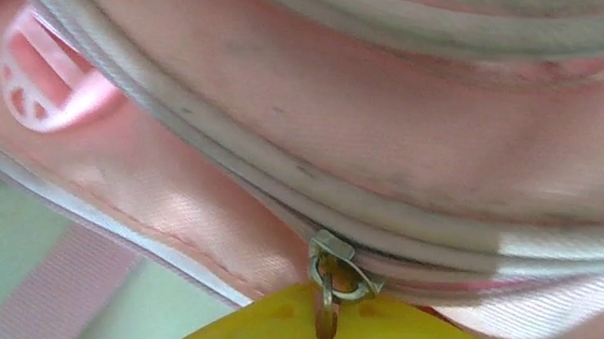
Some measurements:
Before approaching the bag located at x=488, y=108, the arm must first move 0.026 m to the right and 0.041 m up.
